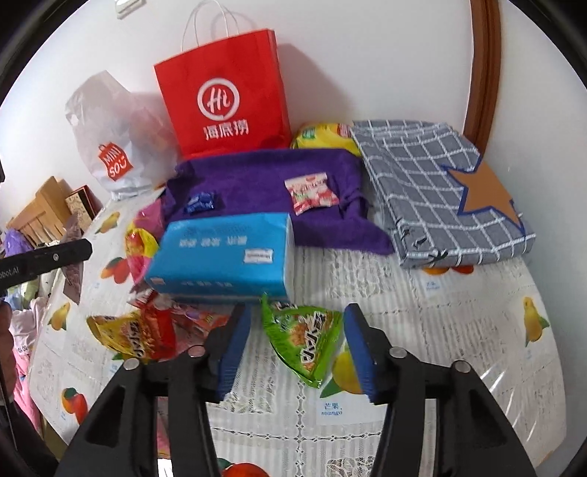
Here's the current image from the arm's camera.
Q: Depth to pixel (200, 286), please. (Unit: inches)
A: 8.0 inches, roughly.
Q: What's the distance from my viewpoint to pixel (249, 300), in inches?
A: I'd say 8.6 inches.
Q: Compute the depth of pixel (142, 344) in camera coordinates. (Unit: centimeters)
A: Its depth is about 18.1 centimeters.
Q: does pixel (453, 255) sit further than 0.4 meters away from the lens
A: No.
